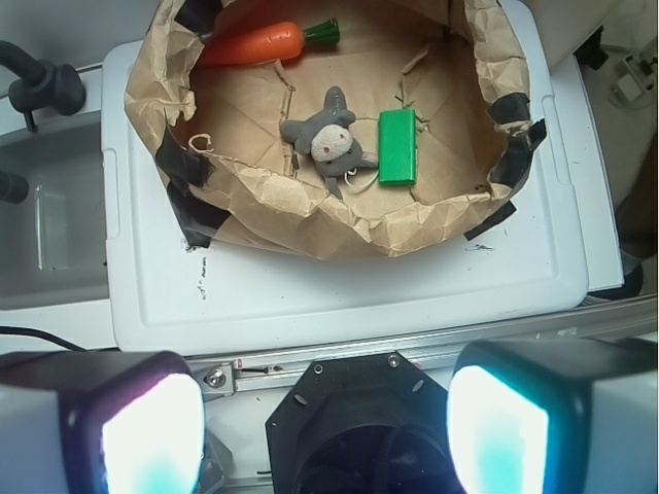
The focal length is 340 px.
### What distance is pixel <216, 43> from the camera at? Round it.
0.27 m

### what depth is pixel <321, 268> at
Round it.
0.28 m

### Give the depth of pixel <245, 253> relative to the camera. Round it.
0.28 m

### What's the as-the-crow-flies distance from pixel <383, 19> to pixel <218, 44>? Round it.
0.14 m

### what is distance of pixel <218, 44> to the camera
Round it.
0.27 m

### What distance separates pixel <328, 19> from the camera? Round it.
0.27 m

